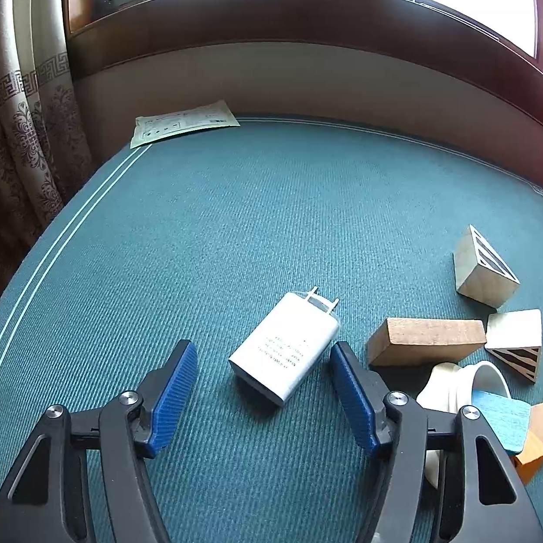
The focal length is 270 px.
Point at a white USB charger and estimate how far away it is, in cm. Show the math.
Position in the image: (288, 340)
Edges: (263, 319), (317, 358)
Size in pixels = √((317 − 263)² + (358 − 319)²) = 67 px
Real size ≈ 2.8 cm
Distance from the camera = focal length × real size / size in pixels = 270 × 2.8 / 67 = 11.3 cm
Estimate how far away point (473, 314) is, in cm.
13.5
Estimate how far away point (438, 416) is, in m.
0.07
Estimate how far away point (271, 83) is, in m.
0.34
